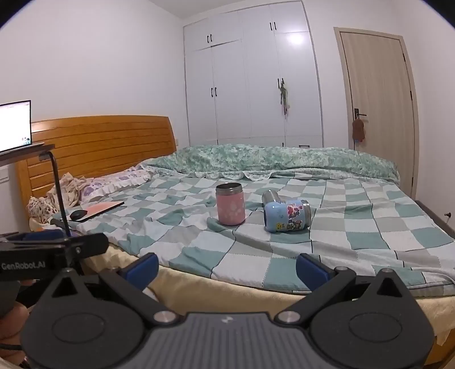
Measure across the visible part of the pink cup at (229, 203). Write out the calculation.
True size ≈ 7.8 cm
Edges: (217, 205), (244, 202)
Apparent size = sqrt((244 - 217)^2 + (205 - 202)^2) = 27 px
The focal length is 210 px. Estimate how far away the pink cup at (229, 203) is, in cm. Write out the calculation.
Depth = focal length * true size / apparent size = 210 * 7.8 / 27 = 60.7 cm
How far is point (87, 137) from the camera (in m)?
1.307
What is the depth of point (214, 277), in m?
0.368
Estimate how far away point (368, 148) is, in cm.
185.8
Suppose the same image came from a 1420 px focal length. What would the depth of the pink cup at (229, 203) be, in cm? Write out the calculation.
Depth = focal length * true size / apparent size = 1420 * 7.8 / 27 = 410.2 cm
